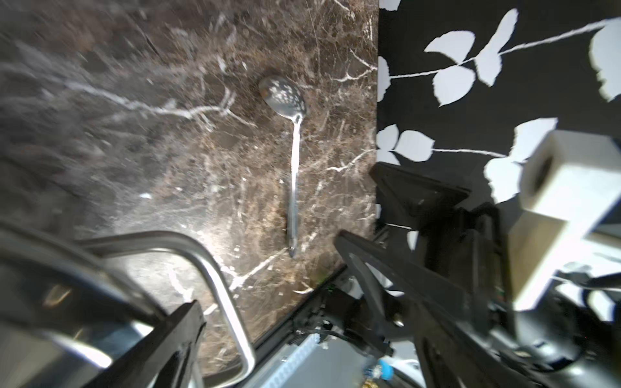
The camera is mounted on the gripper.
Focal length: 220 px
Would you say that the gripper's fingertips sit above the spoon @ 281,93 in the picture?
No.

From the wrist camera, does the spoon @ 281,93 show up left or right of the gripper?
Should be left.

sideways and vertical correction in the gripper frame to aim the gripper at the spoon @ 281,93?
The gripper should go 3.4 cm to the left and 6.0 cm up.

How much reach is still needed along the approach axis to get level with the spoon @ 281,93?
That'd be 27.3 cm.

